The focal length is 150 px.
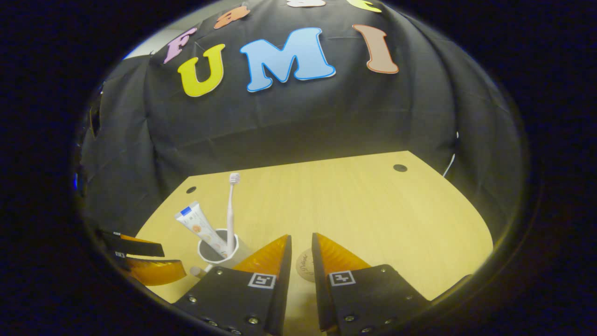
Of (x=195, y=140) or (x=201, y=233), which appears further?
(x=195, y=140)

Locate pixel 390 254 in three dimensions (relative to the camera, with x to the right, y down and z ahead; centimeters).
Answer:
(17.3, 14.7, 20.9)

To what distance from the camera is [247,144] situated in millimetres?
637

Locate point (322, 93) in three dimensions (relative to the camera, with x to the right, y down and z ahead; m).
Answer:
(0.100, -0.364, 0.458)

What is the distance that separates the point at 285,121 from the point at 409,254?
603mm

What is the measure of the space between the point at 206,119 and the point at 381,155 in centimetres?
80.8

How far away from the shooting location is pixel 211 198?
52.4 centimetres

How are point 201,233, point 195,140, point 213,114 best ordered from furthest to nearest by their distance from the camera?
point 195,140, point 213,114, point 201,233

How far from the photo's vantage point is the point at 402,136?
506 millimetres

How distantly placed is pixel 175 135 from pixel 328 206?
2.910 ft

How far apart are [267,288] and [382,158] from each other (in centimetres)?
61.6

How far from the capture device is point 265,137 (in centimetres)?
60.4

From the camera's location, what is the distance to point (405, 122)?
465 mm

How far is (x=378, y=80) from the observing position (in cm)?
38.3

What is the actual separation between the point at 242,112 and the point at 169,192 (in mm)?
728

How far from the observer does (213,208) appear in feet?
1.515

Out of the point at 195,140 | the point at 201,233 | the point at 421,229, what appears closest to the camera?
the point at 201,233

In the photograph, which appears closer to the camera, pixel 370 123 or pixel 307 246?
pixel 307 246

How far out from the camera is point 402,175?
15.99 inches

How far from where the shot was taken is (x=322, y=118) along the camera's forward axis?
0.521 m

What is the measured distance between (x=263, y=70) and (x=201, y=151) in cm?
54.9

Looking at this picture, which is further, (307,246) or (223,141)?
(223,141)

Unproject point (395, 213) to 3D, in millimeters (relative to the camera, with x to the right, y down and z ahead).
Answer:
(229, 80, 288)
